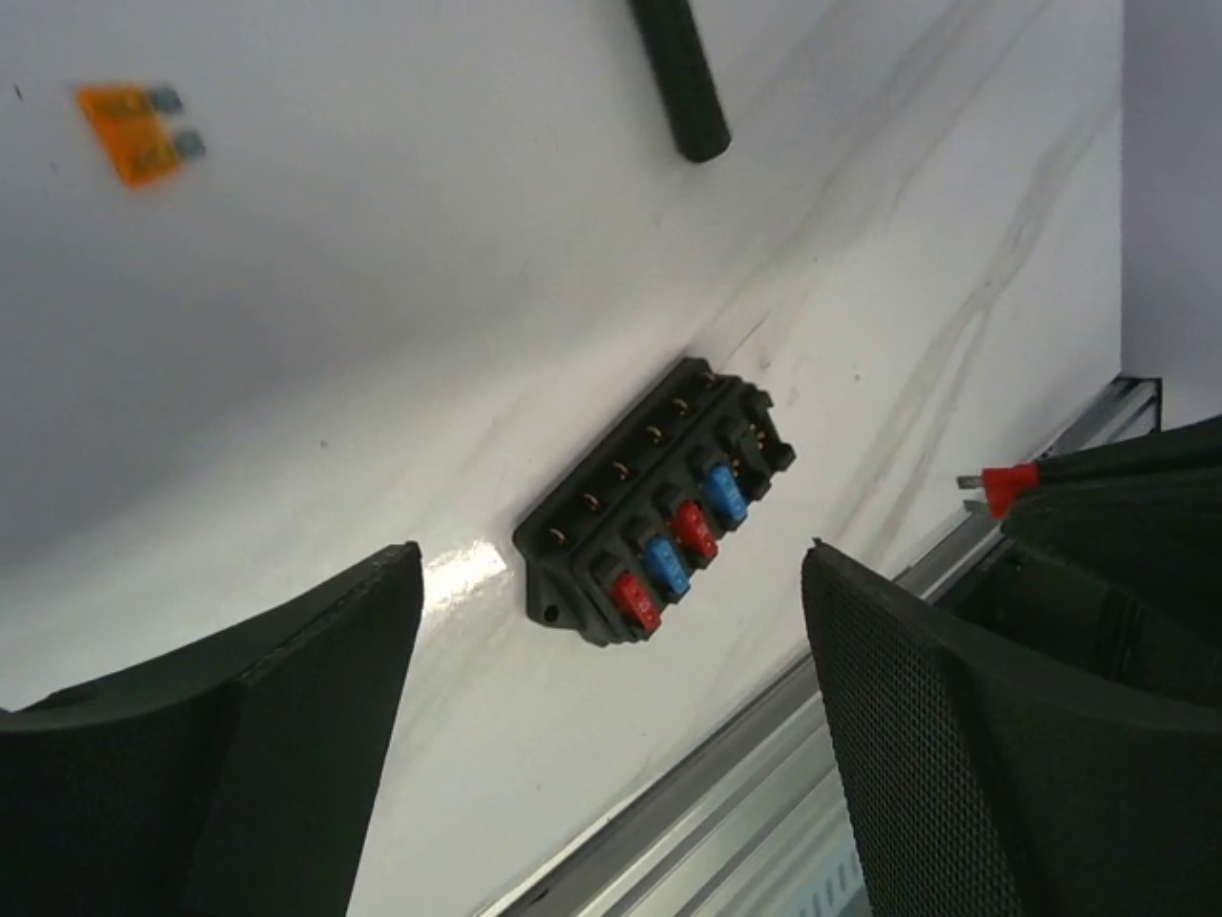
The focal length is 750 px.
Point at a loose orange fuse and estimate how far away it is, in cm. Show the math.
Location: (130, 130)
Endpoints: (100, 144), (181, 101)
Apparent size = sqrt((181 - 100)**2 + (144 - 101)**2) = 92 px
True size ~ 1.9 cm
Distance = focal length * true size / apparent size = 750 * 1.9 / 92 = 15.5 cm
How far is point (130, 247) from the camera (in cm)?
15.8
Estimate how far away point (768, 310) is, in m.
0.294
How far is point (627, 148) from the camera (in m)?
0.240
